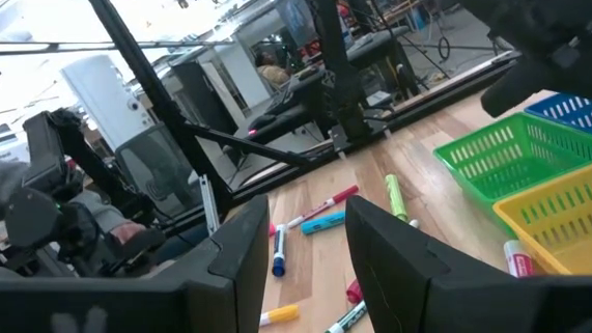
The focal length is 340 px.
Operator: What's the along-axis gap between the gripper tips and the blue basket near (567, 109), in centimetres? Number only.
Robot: 29.0
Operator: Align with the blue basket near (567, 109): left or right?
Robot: right
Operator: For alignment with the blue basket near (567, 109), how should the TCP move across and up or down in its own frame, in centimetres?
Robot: 33.3 to the right, 3.9 down
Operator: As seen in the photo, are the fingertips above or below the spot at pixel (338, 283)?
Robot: above
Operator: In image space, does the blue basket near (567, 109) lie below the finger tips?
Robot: no
